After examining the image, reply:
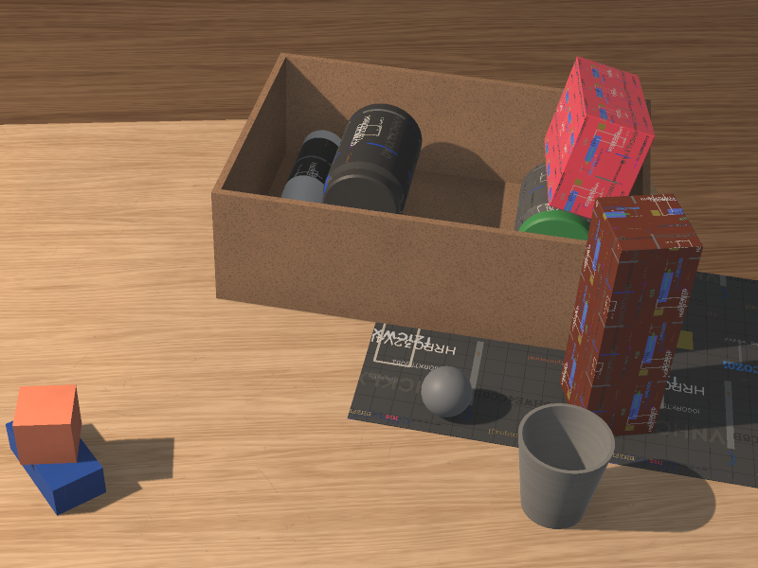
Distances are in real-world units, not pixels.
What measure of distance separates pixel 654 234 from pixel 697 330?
0.255m

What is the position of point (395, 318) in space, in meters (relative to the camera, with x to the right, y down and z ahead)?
(0.015, 0.032, 1.123)

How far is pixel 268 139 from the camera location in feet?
4.066

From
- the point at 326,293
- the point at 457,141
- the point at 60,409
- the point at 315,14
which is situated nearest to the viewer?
the point at 60,409

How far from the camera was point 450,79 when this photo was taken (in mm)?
1248

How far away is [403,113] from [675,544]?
508 mm

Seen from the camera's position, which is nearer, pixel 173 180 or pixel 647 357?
pixel 647 357

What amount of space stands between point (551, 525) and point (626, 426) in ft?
0.413

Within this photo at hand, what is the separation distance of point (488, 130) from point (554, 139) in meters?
0.124

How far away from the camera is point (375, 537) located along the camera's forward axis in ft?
3.072

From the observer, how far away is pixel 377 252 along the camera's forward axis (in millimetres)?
1079

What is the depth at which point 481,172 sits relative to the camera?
1.310m

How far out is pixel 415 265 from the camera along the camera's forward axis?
108.1cm

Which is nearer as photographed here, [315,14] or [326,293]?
[326,293]

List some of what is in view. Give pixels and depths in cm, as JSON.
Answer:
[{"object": "box", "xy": [596, 137], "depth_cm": 105.5}, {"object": "cup", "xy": [561, 449], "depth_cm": 96.9}]

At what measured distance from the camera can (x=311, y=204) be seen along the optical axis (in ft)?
3.486

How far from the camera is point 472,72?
3.023 metres

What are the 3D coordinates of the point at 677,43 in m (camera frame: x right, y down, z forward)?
(0.778, -0.627, 3.193)
